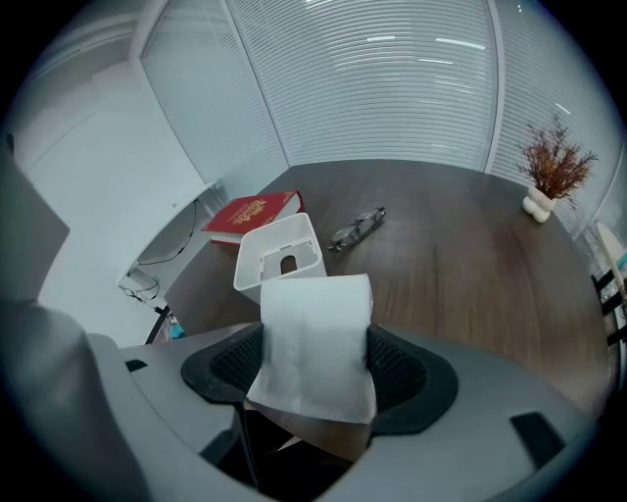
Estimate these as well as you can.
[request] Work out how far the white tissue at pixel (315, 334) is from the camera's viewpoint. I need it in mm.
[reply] 86 mm.
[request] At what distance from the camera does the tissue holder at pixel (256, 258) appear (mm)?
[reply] About 275 mm.
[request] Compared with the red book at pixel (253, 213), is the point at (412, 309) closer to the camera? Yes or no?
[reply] yes
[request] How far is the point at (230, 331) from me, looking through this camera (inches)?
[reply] 2.7 in, roughly.
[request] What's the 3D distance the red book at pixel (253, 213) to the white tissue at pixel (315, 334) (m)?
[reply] Around 0.345 m.
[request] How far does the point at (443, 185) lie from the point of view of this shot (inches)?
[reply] 13.2 in, roughly.
